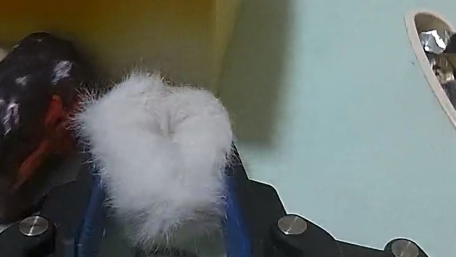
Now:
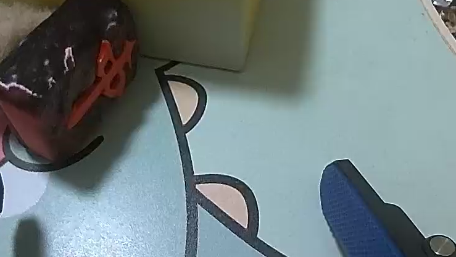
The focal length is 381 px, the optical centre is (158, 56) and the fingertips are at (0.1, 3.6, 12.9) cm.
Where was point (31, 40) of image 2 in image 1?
out of view
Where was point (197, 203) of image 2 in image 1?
out of view
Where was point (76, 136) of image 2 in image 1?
[22, 195]
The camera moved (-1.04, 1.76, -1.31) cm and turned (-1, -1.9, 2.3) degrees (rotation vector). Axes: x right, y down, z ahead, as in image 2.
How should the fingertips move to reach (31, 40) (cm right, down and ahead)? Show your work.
Same point in image 1: out of view, so can't triangulate
Depth ≈ 12.9 cm
Right of the camera ≈ -4.5 cm
Down from the camera ≈ -0.6 cm
Offset = (right, down, depth) - fingertips = (-4.5, -0.6, 12.9) - (0.1, 3.6, 12.9) = (-4.6, -4.2, 0.0) cm
If I closed now, would that point be between the fingertips? no
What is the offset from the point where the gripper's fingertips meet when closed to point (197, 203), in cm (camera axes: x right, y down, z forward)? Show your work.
Same point in image 1: out of view, so can't triangulate
Depth ≈ 11.8 cm
Right of the camera ≈ 1.3 cm
Down from the camera ≈ 4.8 cm
Offset = (right, down, depth) - fingertips = (1.3, 4.8, 11.8) - (0.1, 3.6, 12.9) = (1.2, 1.2, -1.1) cm
If I closed now, would that point be between the fingertips? yes
